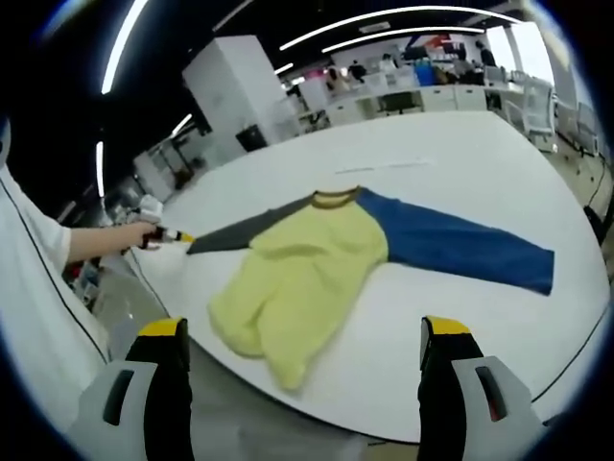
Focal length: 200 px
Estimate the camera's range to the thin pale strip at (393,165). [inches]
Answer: Roughly 19.8 inches
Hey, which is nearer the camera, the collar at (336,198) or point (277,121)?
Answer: The collar at (336,198)
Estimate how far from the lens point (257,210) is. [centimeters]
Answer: Roughly 62.5 centimeters
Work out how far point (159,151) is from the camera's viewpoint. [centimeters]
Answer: Roughly 493.9 centimeters
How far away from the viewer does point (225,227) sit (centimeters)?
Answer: Roughly 63.4 centimeters
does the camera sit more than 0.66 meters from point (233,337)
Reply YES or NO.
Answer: NO
